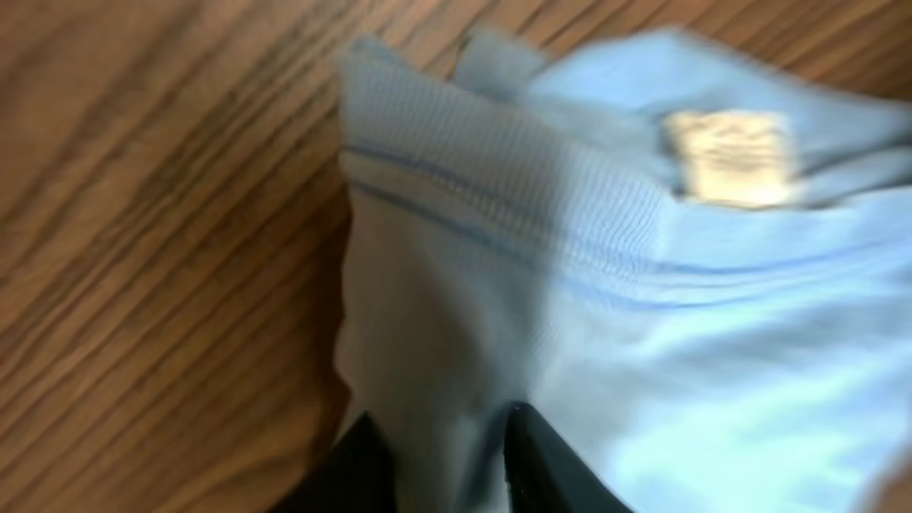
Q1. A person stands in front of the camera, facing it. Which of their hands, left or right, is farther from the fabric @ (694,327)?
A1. right

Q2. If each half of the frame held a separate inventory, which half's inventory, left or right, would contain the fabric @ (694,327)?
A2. right

